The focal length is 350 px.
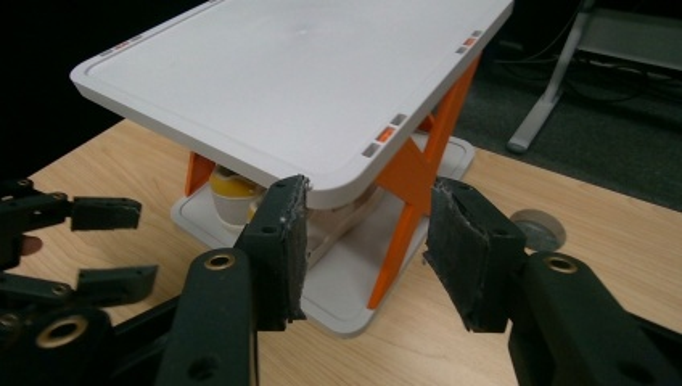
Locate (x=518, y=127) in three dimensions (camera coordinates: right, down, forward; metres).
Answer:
(0.691, -0.251, 1.349)

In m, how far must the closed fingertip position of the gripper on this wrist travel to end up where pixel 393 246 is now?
0.15

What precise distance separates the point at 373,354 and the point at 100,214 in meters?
0.22

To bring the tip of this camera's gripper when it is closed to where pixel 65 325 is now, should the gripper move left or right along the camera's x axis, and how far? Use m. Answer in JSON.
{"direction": "left", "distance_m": 0.053}

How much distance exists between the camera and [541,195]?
1.151 feet

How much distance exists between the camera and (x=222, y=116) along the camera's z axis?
194 mm

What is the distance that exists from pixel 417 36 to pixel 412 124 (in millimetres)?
97

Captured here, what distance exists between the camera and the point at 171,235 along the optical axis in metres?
0.36

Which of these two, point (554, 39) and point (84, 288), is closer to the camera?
point (84, 288)

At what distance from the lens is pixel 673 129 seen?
1.33 metres

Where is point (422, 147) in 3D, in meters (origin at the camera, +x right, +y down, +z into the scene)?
(0.093, -0.052, 0.398)

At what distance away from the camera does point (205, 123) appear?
19.1 cm

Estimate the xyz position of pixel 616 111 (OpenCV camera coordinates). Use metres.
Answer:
(1.135, -0.332, 1.424)

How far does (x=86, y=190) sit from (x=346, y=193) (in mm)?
405

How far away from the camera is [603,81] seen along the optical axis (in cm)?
157.3

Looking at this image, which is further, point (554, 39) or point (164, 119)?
point (554, 39)

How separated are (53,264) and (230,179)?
0.712 ft

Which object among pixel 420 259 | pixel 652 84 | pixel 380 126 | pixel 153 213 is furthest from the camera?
pixel 652 84

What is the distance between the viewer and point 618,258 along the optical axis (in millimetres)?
298

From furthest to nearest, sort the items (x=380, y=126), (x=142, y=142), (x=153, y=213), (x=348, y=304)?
(x=142, y=142), (x=153, y=213), (x=348, y=304), (x=380, y=126)

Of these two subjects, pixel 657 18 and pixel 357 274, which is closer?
pixel 357 274

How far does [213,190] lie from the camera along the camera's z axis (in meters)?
0.31

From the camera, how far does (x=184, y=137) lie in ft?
0.61

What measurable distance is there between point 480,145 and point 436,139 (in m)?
1.23

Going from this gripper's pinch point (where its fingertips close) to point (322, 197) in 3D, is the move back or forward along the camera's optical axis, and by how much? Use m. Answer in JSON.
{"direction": "forward", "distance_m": 0.036}

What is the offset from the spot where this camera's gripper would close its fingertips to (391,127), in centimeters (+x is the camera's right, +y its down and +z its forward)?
(1.6, -3.8, 5.8)

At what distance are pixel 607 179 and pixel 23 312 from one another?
4.876ft
